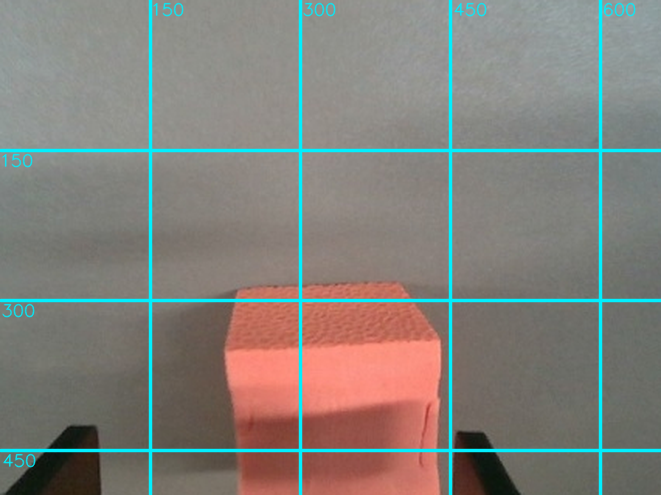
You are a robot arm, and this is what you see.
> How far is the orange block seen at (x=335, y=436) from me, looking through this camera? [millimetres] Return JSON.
{"estimate_mm": 164}
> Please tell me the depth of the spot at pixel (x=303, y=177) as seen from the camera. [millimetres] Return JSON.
{"estimate_mm": 208}
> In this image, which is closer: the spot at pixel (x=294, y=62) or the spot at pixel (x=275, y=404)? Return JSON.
{"estimate": "spot at pixel (x=275, y=404)"}
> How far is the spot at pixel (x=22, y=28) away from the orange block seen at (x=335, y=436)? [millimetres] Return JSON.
{"estimate_mm": 163}
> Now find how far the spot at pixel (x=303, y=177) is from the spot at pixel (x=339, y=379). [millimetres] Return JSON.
{"estimate_mm": 77}
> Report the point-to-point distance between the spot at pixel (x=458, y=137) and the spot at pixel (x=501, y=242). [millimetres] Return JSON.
{"estimate_mm": 41}
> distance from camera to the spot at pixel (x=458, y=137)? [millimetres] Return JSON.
{"estimate_mm": 208}
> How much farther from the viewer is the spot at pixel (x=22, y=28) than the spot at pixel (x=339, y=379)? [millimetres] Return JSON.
{"estimate_mm": 32}
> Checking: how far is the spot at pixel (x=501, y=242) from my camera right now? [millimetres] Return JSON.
{"estimate_mm": 217}
